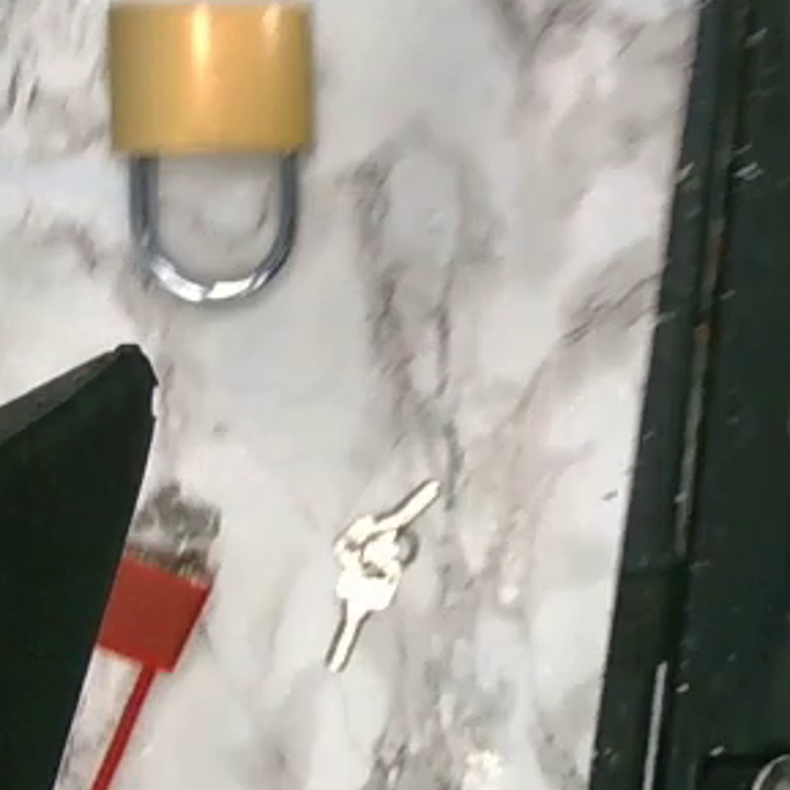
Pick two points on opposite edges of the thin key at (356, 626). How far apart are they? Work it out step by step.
True size ≈ 3.3 cm
Opposite edges: (348, 661), (372, 568)
Size in pixels = √((372 − 348)² + (661 − 568)²) = 96 px
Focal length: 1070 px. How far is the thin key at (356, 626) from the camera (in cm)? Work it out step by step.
Depth = focal length × true size / size in pixels = 1070 × 3.3 / 96 = 36.8 cm
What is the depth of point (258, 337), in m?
0.370
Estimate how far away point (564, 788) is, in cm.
38.7
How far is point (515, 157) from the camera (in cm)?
39.4
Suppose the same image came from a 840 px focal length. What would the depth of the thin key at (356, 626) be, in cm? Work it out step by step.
Depth = focal length × true size / size in pixels = 840 × 3.3 / 96 = 28.9 cm
